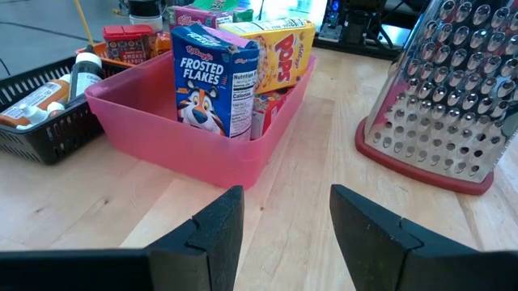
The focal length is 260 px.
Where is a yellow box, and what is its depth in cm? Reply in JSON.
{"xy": [275, 48], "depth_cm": 30.2}
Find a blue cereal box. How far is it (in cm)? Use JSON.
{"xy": [215, 81], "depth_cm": 23.5}
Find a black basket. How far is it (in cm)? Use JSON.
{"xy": [48, 132], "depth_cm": 24.0}
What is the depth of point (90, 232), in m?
0.207
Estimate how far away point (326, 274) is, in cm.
19.9
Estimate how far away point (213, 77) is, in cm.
23.4
